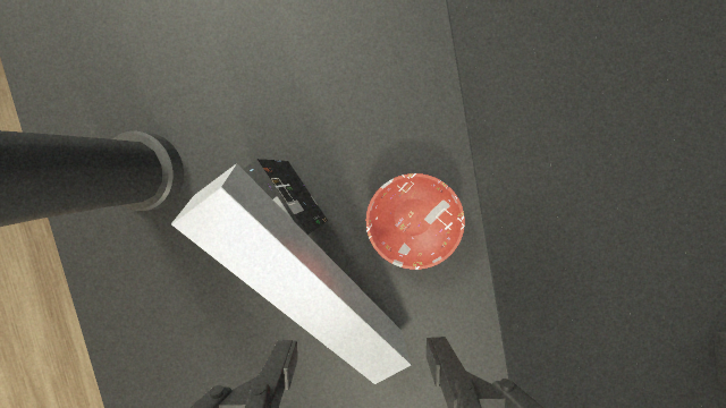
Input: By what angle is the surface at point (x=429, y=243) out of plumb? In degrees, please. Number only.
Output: 53
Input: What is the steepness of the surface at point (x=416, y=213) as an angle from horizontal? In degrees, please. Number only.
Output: 0
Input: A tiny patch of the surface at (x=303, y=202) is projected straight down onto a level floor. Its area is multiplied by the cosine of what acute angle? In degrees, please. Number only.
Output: 90
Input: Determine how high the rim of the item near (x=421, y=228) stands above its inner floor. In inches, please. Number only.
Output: 1.2
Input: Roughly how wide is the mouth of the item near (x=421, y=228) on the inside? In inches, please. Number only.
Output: 3.5
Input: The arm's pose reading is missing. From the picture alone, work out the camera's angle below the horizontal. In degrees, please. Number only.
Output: 80
